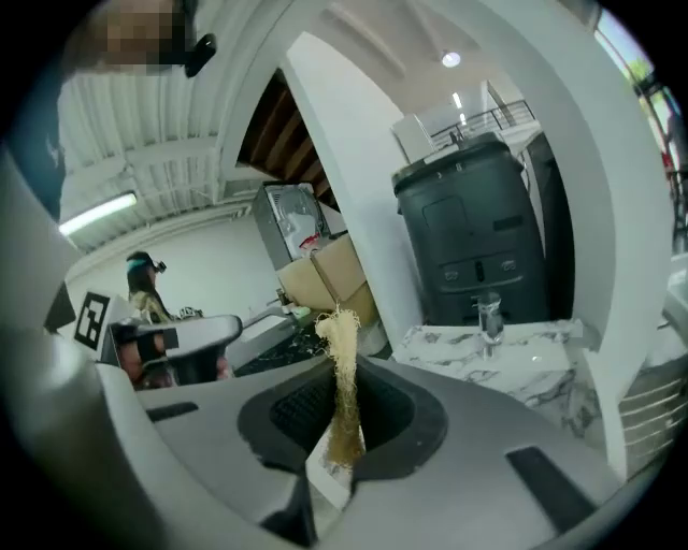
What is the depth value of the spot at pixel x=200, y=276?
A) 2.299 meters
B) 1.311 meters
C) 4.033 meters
A) 2.299 meters
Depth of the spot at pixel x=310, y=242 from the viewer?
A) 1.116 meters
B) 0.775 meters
A) 1.116 meters
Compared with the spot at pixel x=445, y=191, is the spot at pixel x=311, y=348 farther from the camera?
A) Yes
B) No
A) Yes
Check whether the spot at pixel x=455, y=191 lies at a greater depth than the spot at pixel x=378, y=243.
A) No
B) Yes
A) No
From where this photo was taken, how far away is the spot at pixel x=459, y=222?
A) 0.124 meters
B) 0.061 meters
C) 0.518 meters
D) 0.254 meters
C) 0.518 meters
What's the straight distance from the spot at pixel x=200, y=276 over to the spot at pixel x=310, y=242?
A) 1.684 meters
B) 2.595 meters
B) 2.595 meters
